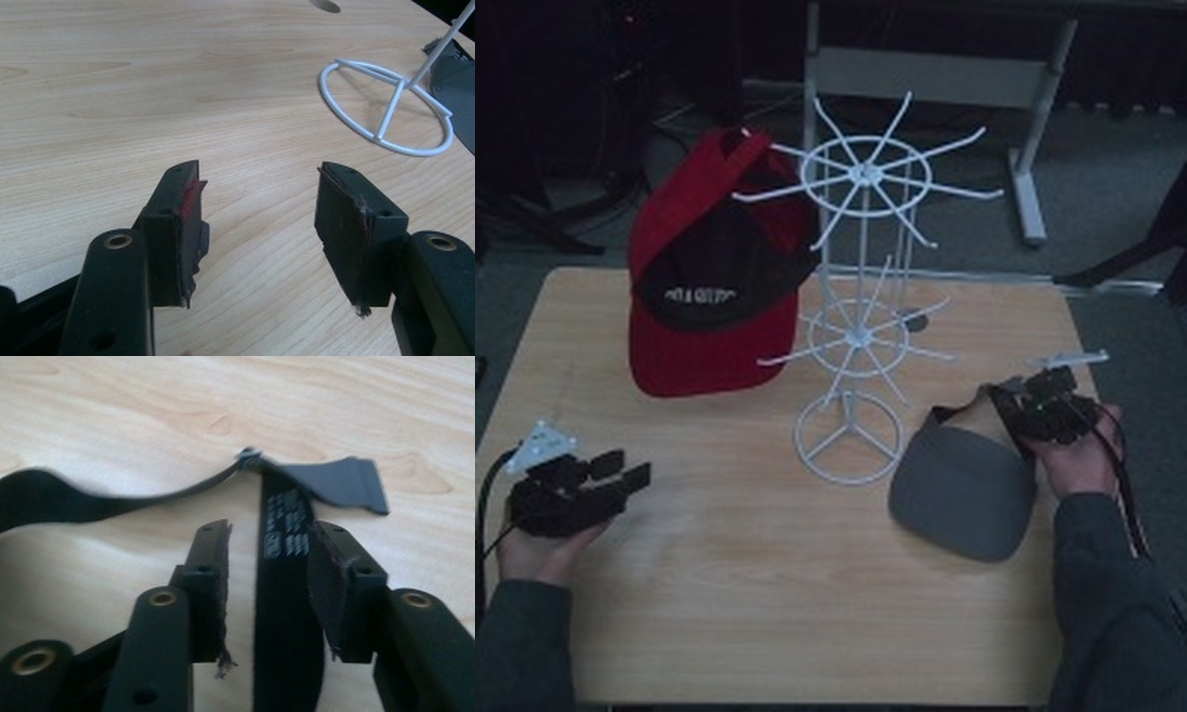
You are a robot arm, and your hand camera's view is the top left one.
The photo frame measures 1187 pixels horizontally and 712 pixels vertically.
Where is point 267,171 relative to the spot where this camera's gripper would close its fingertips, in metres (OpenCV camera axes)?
(0.013, -0.011, 0.104)

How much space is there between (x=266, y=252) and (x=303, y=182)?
64 millimetres

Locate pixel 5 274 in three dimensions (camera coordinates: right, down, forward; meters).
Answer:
(-0.101, 0.042, 0.135)

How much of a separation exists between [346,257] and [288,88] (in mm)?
228

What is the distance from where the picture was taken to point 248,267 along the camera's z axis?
169 millimetres

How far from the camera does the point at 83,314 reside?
5.2 cm

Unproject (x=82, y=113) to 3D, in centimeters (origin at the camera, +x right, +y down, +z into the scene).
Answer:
(-10.0, -4.2, 20.4)

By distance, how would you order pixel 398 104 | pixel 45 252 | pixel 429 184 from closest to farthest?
pixel 45 252
pixel 429 184
pixel 398 104

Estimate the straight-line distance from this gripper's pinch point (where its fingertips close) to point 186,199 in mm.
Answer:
36

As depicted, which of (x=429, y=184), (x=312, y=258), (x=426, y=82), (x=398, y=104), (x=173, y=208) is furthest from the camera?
(x=426, y=82)

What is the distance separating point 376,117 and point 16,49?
0.973 ft

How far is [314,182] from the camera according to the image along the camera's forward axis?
22.3cm

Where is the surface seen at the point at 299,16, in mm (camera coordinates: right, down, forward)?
(77, -202, 403)

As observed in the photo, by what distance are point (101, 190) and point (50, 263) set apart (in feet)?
0.150

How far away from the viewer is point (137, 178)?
184 mm

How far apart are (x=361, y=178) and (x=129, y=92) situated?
0.188 meters

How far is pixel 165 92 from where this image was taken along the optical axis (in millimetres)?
239

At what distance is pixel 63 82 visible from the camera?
21.7cm

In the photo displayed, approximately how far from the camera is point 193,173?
9.9cm

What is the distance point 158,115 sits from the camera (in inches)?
8.75

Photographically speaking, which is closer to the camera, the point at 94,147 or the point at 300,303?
the point at 300,303

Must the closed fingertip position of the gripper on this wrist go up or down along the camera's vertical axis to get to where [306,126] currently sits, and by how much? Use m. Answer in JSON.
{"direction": "up", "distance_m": 0.048}

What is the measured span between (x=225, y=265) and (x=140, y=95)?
0.453ft

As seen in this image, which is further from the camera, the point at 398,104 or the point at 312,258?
the point at 398,104

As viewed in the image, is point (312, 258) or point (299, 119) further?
point (299, 119)

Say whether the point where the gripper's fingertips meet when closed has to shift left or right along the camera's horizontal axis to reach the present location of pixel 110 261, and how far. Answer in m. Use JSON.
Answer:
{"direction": "left", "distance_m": 0.033}

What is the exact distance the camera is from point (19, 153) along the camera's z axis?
174 millimetres
